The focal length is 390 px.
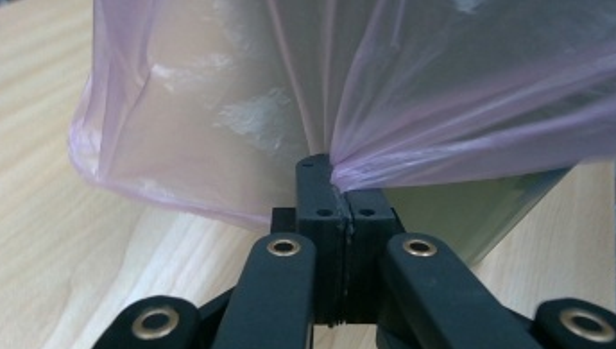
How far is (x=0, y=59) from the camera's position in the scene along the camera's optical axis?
34.2cm

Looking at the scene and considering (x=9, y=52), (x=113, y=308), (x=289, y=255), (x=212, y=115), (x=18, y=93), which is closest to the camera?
(x=289, y=255)

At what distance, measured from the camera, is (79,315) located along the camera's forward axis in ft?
0.606

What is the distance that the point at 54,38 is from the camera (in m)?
0.374

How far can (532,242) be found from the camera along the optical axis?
0.770 feet

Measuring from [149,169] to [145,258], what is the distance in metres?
0.075

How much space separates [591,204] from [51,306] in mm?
326

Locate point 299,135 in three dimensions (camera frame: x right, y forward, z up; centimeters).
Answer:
(-0.3, 13.5, 1.3)

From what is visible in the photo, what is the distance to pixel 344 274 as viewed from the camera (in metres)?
0.087

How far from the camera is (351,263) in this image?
86 millimetres

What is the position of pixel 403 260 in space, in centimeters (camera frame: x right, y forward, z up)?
(1.8, 7.3, -1.6)

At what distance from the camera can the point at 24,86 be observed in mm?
315

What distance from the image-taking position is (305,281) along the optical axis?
2.56 inches

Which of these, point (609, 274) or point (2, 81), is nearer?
point (609, 274)

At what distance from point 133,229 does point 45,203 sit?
0.202 ft

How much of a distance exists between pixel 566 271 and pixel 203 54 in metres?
0.224

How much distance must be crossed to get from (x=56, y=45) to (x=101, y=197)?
0.217 m

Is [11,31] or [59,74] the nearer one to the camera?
[59,74]

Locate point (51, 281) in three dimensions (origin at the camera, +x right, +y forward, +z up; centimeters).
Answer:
(-13.3, 19.6, -5.6)

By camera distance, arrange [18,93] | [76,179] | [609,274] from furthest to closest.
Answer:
1. [18,93]
2. [76,179]
3. [609,274]

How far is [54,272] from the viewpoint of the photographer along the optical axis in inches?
7.85

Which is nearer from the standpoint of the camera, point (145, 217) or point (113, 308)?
point (113, 308)

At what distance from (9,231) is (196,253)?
0.109m
